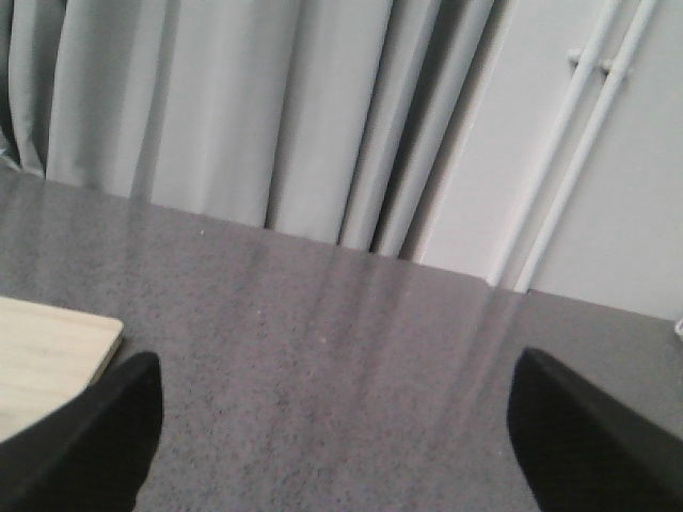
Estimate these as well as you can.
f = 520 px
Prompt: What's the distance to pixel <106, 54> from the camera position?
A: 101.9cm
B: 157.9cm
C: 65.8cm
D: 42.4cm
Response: C

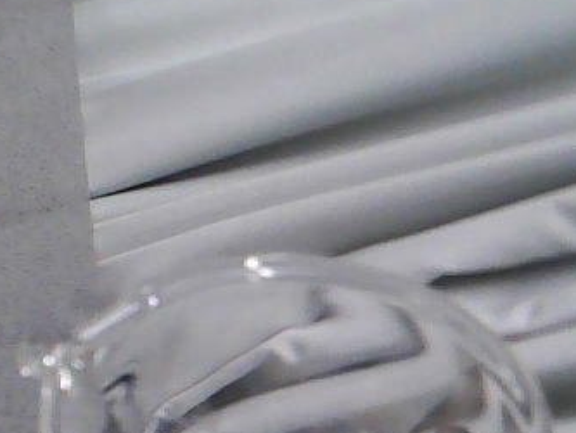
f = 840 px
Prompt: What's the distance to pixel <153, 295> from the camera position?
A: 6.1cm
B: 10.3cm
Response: B

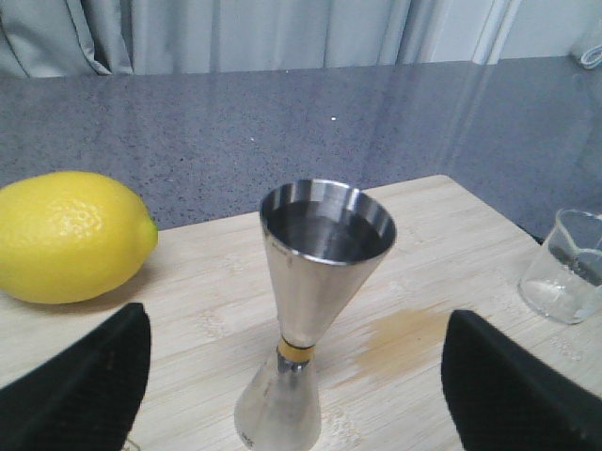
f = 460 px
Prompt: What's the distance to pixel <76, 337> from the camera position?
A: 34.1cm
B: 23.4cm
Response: B

